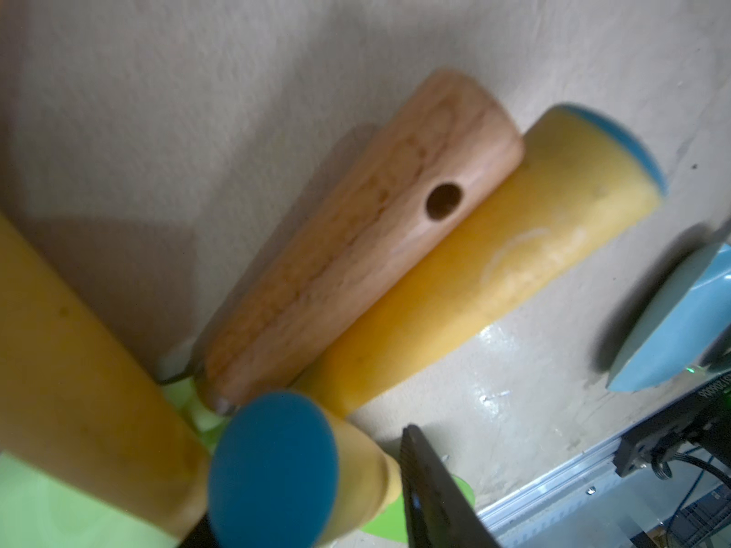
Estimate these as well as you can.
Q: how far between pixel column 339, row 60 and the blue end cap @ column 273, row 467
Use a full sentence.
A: The 3D distance between pixel column 339, row 60 and the blue end cap @ column 273, row 467 comes to 7.2 centimetres.
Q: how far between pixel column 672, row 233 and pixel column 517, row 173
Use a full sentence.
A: The 3D distance between pixel column 672, row 233 and pixel column 517, row 173 comes to 13.5 centimetres.
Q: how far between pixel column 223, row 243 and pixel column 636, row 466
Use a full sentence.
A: The 3D distance between pixel column 223, row 243 and pixel column 636, row 466 comes to 40.1 centimetres.
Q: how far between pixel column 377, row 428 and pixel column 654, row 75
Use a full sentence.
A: The 3D distance between pixel column 377, row 428 and pixel column 654, row 75 comes to 14.7 centimetres.
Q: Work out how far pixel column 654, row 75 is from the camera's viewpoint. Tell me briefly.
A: The scene depth at pixel column 654, row 75 is 9.3 centimetres.
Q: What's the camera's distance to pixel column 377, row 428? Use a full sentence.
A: The camera sees pixel column 377, row 428 at a depth of 13.4 centimetres.
